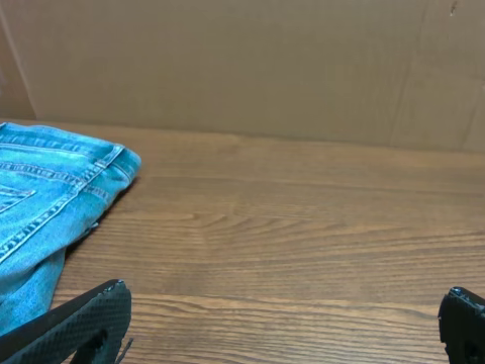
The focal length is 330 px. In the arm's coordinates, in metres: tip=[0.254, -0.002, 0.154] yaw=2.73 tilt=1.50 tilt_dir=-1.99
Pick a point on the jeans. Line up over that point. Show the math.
Jeans: pixel (47, 175)
Going straight down, the gripper lands: below the image
Gap right in the image ≈ -0.254 m
Gap up in the image ≈ 0.248 m
Image right, in the arm's axes = (cos(yaw), sin(yaw)) = (cos(2.73), sin(2.73)) = (-0.916, 0.400)
Image up, in the arm's axes = (-sin(yaw), cos(yaw)) = (-0.400, -0.916)
Move = gap right * image right + gap up * image up = -0.254 * (-0.916, 0.400) + 0.248 * (-0.400, -0.916) = (0.133, -0.329) m
Target = tip + move = (0.254, -0.002) + (0.133, -0.329) = (0.387, -0.331) m
Distance to move = sqrt(0.133^2 + (-0.329)^2) = 0.355 m
Lined up already (within 0.02 m)? 0.355 >= 0.02, so no
